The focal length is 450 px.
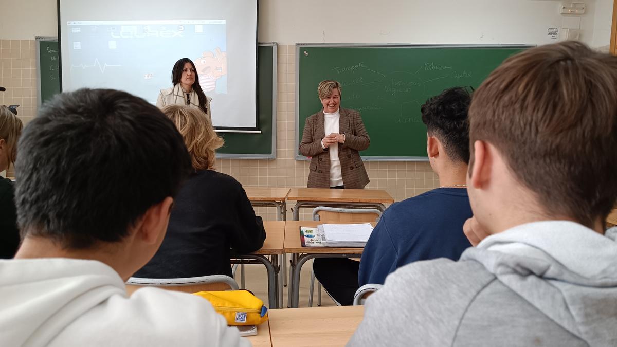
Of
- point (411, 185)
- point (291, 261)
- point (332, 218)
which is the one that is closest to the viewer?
point (291, 261)

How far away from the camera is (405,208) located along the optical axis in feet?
4.98

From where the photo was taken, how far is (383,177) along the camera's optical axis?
17.8ft

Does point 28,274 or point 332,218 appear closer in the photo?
point 28,274

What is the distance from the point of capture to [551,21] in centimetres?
527

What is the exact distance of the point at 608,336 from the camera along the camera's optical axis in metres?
0.57

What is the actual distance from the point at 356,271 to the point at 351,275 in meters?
0.08

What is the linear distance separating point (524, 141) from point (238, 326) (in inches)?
37.4

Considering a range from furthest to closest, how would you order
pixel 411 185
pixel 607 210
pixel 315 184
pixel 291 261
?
pixel 411 185 → pixel 315 184 → pixel 291 261 → pixel 607 210

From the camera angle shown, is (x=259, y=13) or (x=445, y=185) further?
(x=259, y=13)

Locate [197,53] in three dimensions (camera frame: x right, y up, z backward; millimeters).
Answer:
(-1264, 1367, -5184)

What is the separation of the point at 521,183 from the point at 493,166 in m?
0.05

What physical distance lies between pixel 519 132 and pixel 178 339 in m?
0.56

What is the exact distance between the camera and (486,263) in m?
0.61

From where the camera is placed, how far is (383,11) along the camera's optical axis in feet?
17.0

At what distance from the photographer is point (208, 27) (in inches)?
202

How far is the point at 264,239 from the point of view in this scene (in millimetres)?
2285

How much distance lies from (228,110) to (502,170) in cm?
477

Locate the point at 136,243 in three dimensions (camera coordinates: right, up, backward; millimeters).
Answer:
(-284, -116, -750)

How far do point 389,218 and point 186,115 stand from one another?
44.0 inches

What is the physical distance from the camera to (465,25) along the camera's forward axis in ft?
17.3

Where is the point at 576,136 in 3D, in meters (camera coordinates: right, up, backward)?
(0.38, 0.05, -0.64)
